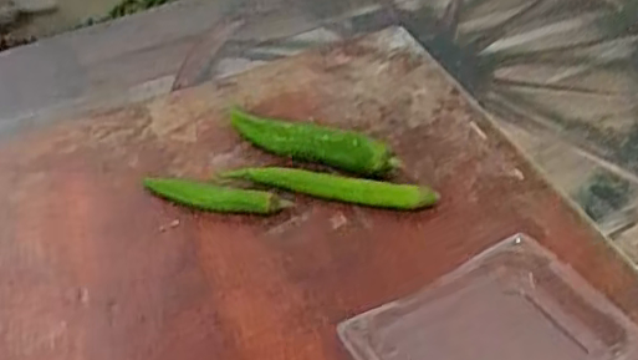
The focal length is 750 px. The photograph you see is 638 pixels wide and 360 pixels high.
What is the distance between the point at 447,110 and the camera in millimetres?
616

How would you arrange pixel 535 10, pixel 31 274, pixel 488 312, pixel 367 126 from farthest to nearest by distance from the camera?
1. pixel 535 10
2. pixel 367 126
3. pixel 31 274
4. pixel 488 312

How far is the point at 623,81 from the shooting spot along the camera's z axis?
0.649 m

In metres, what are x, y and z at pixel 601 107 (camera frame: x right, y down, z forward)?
(0.232, -0.059, 0.617)

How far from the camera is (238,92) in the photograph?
678mm

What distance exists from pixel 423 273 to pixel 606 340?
0.112 m

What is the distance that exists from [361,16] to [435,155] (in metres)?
0.254

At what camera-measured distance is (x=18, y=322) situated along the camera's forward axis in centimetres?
48.6

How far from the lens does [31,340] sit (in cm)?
47.0

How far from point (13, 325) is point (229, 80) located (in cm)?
29.6

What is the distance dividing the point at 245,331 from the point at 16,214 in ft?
0.740

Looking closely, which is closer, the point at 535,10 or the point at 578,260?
the point at 578,260

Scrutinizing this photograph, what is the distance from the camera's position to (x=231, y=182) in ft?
1.828

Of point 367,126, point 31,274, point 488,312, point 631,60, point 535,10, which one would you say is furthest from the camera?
point 535,10

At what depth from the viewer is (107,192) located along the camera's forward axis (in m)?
0.573

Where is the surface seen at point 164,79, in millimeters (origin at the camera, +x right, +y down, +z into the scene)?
(-147, -96, 722)

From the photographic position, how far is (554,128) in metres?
0.594

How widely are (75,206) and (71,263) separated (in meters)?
0.058

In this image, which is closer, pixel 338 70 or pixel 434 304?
pixel 434 304

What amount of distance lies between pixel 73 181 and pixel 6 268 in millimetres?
89

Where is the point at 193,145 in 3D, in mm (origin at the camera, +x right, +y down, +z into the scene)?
(-103, -28, 618)

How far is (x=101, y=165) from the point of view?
0.606m

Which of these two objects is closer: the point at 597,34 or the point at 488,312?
the point at 488,312
